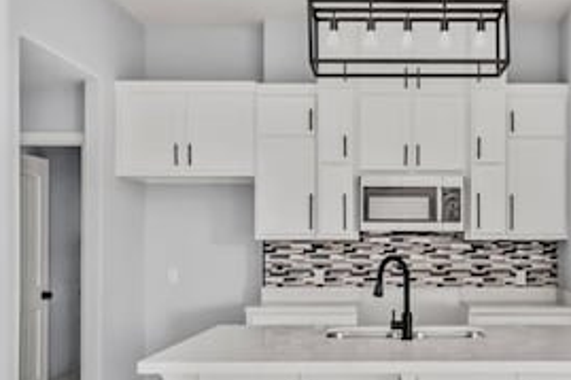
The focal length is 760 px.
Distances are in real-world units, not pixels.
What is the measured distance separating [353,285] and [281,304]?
56 cm

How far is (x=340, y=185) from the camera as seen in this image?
17.8 feet

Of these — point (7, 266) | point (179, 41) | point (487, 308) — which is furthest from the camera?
point (179, 41)

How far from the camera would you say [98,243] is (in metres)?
5.29

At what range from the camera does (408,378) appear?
2.67 metres

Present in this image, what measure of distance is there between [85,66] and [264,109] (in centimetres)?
118

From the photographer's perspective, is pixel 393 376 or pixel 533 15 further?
pixel 533 15

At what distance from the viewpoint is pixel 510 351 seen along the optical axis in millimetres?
2737

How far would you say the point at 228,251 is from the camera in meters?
5.92

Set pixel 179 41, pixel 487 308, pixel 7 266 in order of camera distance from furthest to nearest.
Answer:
1. pixel 179 41
2. pixel 487 308
3. pixel 7 266

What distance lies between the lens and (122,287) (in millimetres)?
5592

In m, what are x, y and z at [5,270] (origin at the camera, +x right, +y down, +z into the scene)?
(-1.39, 0.42, 4.07)

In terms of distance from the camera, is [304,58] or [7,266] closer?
[7,266]

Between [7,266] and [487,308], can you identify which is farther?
[487,308]

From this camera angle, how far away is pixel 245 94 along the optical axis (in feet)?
18.3

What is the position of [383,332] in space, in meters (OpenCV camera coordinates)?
(0.44, 0.64, 3.35)

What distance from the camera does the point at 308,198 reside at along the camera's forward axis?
545 cm

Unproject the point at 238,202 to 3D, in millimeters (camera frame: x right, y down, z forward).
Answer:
(-336, 109, 5944)

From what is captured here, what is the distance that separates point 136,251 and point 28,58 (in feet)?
5.49

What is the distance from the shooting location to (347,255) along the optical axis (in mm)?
5730

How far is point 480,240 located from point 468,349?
114 inches

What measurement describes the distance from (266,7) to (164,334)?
8.33ft

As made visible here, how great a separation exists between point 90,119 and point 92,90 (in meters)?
0.20
